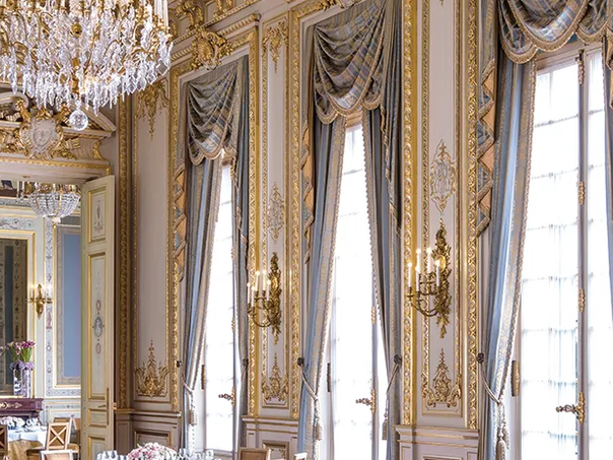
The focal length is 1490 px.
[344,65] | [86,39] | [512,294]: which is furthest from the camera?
[344,65]

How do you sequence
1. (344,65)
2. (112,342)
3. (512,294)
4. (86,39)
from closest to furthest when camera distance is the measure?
(86,39) < (512,294) < (344,65) < (112,342)

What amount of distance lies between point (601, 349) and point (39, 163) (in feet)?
24.0

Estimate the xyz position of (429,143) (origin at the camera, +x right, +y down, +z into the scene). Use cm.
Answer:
(83, -59, 1004)

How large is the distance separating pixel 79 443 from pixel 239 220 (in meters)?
3.38

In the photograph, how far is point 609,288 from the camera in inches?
329

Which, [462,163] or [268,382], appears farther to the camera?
[268,382]

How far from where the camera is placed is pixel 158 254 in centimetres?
1413

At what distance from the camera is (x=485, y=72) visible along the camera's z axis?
30.5ft

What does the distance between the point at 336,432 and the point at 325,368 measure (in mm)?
483

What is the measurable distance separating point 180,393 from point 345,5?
422 centimetres

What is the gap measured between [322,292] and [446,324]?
1.62 m

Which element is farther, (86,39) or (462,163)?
(462,163)

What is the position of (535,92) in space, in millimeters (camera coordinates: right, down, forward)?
(1419, -851, 9185)

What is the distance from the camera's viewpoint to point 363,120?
10.8 m

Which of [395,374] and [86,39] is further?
[395,374]

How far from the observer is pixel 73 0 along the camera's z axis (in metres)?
6.31

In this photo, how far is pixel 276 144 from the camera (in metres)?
12.1

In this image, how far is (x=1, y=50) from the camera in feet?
22.3

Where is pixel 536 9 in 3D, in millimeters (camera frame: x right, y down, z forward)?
(1370, -1313, 8790)

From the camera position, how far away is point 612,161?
828 centimetres

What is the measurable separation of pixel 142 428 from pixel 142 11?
8.35 m

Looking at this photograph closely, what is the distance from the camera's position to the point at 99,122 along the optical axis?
1450 cm
